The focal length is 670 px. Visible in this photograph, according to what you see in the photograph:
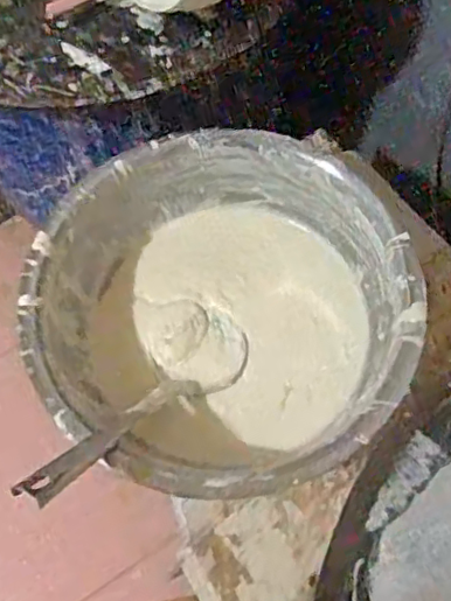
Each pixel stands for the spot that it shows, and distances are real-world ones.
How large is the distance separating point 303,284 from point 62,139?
36.4cm

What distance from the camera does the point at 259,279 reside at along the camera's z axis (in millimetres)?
781

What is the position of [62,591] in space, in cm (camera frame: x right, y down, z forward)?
(-26.3, 47.4, 118.4)

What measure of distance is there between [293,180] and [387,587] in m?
0.471

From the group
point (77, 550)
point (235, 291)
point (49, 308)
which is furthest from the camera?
point (77, 550)

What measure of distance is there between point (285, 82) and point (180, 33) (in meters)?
0.155

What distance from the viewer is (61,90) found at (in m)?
0.708

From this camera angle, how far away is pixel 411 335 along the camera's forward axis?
0.665 m

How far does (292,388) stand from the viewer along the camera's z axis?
742 millimetres

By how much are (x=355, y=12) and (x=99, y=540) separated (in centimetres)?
95.5

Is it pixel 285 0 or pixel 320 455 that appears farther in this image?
pixel 285 0

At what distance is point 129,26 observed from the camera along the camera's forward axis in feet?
2.386

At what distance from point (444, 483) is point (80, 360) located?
1.322 feet

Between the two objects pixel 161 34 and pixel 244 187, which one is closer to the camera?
pixel 161 34

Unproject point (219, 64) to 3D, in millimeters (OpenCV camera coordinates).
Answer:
(-8, -269, 743)

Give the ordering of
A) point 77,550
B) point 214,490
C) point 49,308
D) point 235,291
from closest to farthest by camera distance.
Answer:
point 214,490
point 49,308
point 235,291
point 77,550

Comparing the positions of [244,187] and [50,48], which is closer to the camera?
[50,48]

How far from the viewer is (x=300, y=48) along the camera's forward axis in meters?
0.775

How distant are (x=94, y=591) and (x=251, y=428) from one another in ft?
1.968

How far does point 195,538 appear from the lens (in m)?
0.716

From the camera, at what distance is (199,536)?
717mm

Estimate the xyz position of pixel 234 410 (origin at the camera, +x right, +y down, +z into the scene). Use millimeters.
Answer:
(11, 118, 745)

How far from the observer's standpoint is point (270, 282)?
30.62 inches
